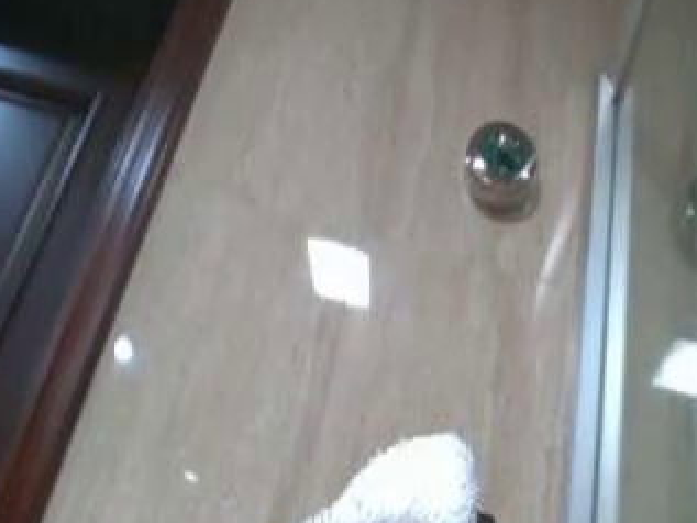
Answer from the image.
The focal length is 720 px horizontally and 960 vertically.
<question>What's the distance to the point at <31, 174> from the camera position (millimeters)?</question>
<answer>1027 millimeters</answer>
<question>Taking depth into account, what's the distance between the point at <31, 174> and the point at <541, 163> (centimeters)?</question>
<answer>69.5 centimeters</answer>
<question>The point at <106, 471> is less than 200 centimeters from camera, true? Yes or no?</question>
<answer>yes</answer>
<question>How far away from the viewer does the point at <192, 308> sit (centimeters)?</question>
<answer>80.4 centimeters</answer>
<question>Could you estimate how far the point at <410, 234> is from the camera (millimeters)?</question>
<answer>837 millimeters</answer>
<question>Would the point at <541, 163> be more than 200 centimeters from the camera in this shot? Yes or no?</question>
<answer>no</answer>
